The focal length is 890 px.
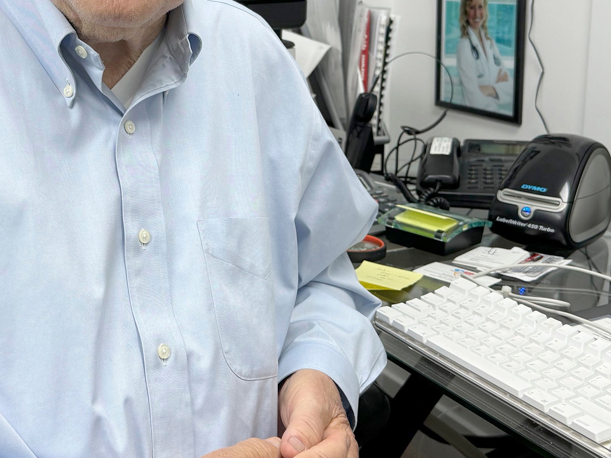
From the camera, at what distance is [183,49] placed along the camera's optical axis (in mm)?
983

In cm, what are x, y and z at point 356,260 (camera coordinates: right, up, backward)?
(8, -5, -149)

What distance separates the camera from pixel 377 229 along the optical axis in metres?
1.64

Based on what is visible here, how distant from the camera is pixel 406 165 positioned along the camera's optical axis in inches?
90.7

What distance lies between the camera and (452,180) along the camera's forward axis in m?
1.77

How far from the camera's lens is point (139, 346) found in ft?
2.88

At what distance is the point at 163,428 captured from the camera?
0.88 meters

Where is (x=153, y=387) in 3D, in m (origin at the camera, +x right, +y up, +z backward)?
(-0.15, -0.15, -0.87)

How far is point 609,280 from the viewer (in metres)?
1.42

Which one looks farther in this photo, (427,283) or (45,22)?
(427,283)

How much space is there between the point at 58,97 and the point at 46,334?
24 centimetres

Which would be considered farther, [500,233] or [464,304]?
[500,233]

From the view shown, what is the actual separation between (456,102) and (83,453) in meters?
1.66

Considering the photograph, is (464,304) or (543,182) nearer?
(464,304)

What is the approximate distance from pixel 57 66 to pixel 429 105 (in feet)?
5.44

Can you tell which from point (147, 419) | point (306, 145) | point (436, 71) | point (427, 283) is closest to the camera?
point (147, 419)

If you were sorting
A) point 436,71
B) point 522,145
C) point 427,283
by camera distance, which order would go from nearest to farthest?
point 427,283, point 522,145, point 436,71

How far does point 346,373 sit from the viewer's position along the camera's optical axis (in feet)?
3.56

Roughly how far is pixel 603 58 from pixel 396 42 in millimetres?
745

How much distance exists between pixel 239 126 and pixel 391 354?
381 mm

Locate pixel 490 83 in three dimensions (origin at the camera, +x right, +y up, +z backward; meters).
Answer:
(0.44, 0.35, -2.18)

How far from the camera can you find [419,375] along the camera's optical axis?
1.16 meters

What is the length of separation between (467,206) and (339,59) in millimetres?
482
